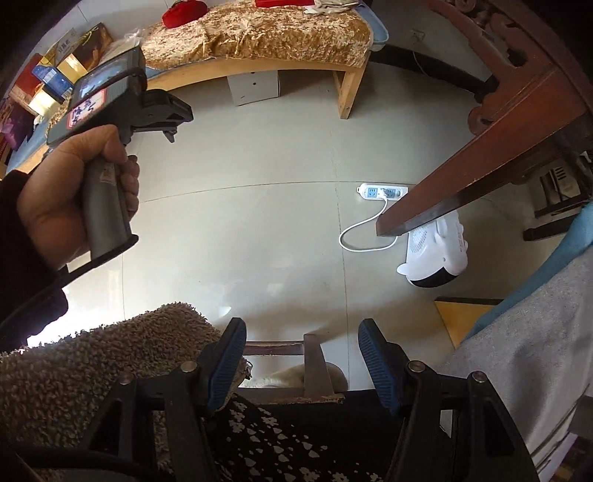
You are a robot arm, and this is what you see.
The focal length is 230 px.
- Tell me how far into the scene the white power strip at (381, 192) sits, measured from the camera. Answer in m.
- 0.700 m
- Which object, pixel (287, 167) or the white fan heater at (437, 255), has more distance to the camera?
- Pixel (287, 167)
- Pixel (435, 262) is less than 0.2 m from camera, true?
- No
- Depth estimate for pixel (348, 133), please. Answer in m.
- 0.761 m
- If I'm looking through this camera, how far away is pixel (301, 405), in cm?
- 20.6 cm
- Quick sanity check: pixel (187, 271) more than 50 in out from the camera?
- No
